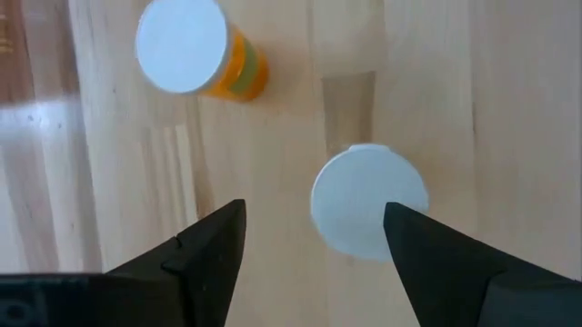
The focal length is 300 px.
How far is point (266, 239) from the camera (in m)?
0.197
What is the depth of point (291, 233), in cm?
19.3
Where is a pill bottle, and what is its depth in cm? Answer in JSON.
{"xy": [368, 212], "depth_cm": 11.3}
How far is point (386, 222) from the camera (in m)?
0.107
